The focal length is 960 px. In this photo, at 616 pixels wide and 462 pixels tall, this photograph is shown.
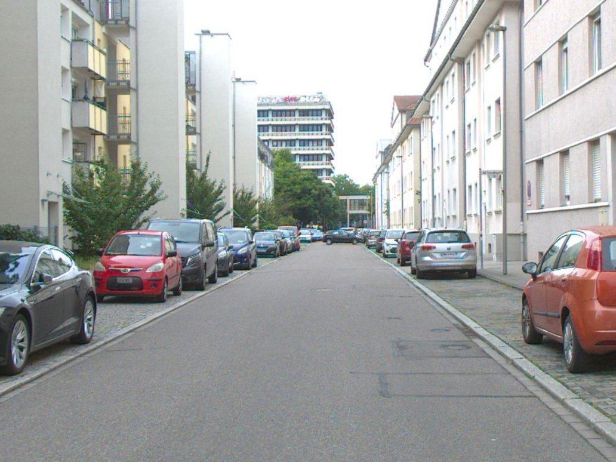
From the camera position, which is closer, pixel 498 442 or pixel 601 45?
pixel 498 442

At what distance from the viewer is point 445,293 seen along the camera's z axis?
22049 mm

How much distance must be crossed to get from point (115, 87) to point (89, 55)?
587 centimetres

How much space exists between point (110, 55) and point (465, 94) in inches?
814

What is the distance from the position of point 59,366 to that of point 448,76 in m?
45.5

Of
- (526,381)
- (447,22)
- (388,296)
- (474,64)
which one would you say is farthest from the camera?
(447,22)

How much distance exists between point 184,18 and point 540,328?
45.5m

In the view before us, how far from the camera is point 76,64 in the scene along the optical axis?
46.5 m

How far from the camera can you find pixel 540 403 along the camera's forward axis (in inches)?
338

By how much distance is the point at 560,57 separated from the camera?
89.6 feet

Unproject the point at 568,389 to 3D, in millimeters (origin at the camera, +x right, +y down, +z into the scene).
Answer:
(2481, 1439, 9063)

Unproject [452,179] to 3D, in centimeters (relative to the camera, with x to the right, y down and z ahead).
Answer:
(810, -271, 5358)

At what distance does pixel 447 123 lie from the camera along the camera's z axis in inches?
2186

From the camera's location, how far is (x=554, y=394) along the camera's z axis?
903 cm

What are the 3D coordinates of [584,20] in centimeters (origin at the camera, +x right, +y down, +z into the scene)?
(707, -512, 2423)

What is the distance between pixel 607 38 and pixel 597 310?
46.3 ft

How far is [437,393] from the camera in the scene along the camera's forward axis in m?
9.07

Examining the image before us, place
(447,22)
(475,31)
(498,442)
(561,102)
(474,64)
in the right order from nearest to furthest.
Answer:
1. (498,442)
2. (561,102)
3. (475,31)
4. (474,64)
5. (447,22)

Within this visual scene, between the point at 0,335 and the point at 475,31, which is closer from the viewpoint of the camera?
the point at 0,335

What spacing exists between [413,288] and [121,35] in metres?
35.5

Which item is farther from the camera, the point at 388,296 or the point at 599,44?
the point at 599,44

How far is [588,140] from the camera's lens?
2407 centimetres

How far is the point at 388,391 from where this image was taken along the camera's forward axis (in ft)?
30.3
